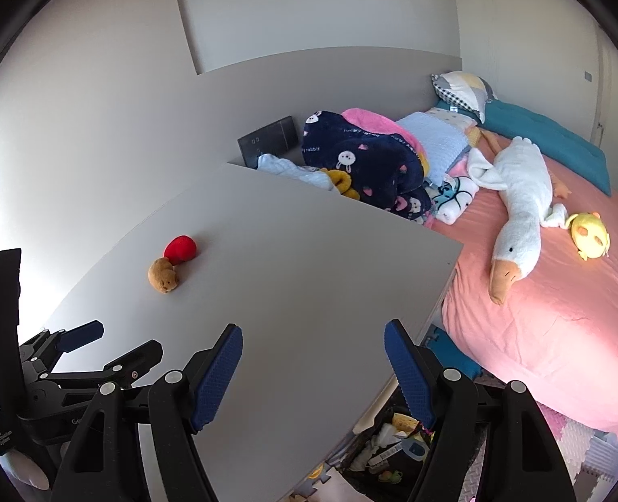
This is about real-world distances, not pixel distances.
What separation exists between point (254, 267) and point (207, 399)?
21.0 centimetres

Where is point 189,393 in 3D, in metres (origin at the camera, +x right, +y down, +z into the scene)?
(-0.041, 0.047, 0.066)

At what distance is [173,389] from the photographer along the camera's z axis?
0.064 meters

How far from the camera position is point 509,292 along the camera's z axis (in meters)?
0.496

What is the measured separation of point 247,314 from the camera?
234 millimetres

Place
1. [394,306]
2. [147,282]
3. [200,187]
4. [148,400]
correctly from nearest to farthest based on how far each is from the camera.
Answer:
[148,400] → [394,306] → [147,282] → [200,187]

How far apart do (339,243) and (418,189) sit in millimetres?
342

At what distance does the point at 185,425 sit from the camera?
0.053 metres

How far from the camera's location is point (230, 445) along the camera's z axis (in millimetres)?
146

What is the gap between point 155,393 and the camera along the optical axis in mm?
60

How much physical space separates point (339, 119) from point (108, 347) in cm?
62.9

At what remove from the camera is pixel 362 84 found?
28.77 inches

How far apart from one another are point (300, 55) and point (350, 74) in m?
0.237

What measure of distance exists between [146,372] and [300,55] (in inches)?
28.27

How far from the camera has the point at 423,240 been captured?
26.1 cm

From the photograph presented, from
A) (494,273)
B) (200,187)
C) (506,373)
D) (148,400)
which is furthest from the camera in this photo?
(506,373)

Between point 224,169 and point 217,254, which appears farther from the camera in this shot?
point 224,169

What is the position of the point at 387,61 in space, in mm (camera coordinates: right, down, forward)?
(322, -795, 774)

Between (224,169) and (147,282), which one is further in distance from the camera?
(224,169)

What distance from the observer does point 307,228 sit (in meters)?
0.306

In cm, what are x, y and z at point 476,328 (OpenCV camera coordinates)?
(52.0, 23.6, 61.4)

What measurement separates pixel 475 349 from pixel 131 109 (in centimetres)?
112.4

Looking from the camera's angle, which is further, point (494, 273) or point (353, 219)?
point (494, 273)
